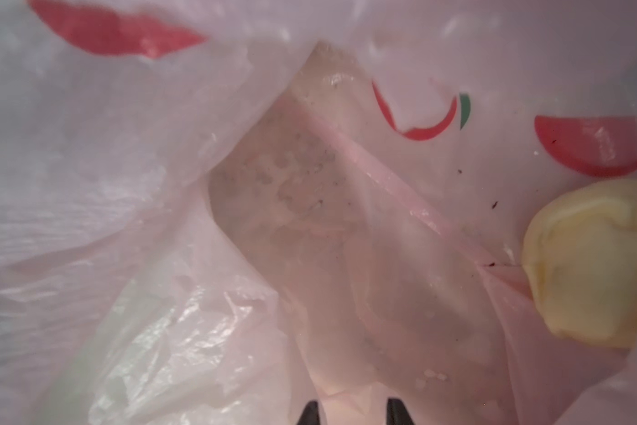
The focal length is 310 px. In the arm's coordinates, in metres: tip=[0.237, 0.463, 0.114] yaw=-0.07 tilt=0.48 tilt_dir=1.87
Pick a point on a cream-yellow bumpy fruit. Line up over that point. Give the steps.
Cream-yellow bumpy fruit: pixel (606, 262)
Where the gripper would land: (376, 326)
Gap right in the picture ≈ 0.098 m
Gap up in the picture ≈ 0.042 m
Picture right, in the arm's axes = (cos(yaw), sin(yaw)) = (cos(-0.07), sin(-0.07)) = (0.998, -0.070)
Picture up, in the arm's axes = (-sin(yaw), cos(yaw)) = (0.070, 0.998)
Move = gap right × picture right + gap up × picture up = 0.098 × (0.998, -0.070) + 0.042 × (0.070, 0.998) = (0.101, 0.035) m
Goal = tip + move = (0.237, 0.463) + (0.101, 0.035) = (0.338, 0.498) m
Length of the move = √(0.101² + 0.035²) = 0.107 m
Lined up already (within 0.02 m)? 0.107 ≥ 0.02, so no
